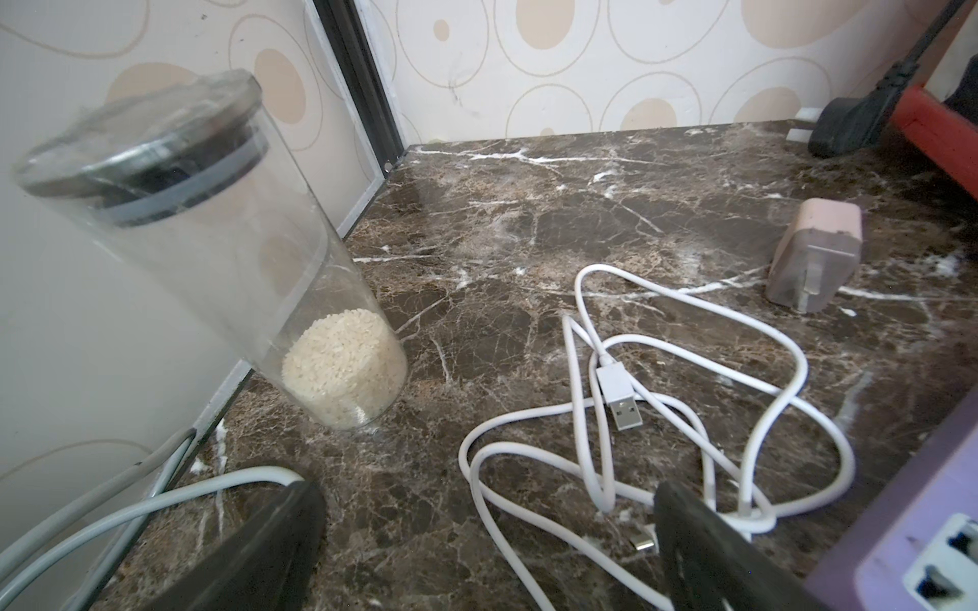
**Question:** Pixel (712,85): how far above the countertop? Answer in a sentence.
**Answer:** Pixel (712,85) is 0.6 inches above the countertop.

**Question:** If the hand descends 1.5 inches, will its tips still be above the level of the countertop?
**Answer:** Yes

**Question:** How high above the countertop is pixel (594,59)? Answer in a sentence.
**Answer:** Measured up from the countertop, pixel (594,59) is at 2.0 inches.

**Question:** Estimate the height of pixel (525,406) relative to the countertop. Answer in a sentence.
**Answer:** Measured up from the countertop, pixel (525,406) is at 0.0 inches.

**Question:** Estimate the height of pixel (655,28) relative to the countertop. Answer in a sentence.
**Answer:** Relative to the countertop, the height of pixel (655,28) is 2.7 inches.

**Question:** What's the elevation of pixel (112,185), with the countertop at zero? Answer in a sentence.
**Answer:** Relative to the countertop, the height of pixel (112,185) is 5.9 inches.

